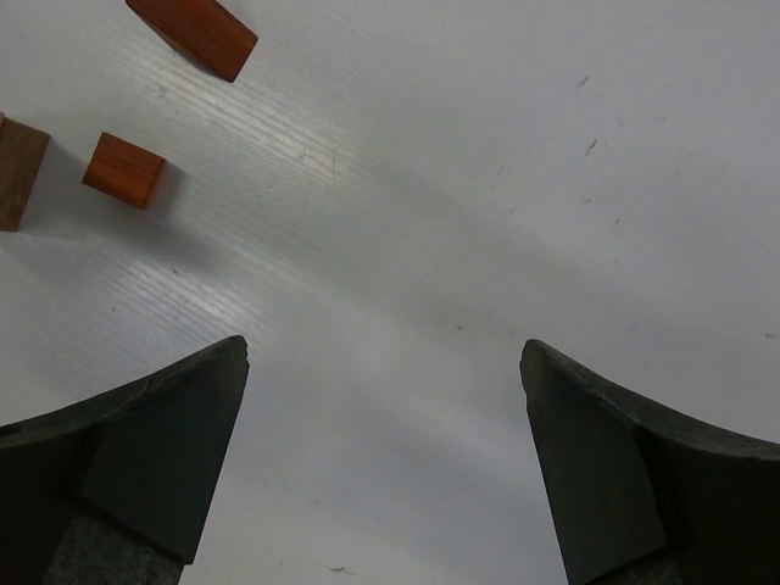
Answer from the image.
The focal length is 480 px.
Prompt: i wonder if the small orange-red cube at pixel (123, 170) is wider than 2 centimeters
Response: yes

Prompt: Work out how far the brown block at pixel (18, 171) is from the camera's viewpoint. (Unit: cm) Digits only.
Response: 25.6

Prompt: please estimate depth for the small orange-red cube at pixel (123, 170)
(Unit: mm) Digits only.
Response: 250

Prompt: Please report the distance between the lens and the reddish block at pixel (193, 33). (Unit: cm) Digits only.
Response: 24.4

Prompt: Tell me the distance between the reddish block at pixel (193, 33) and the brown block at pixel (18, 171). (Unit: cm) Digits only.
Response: 12.1

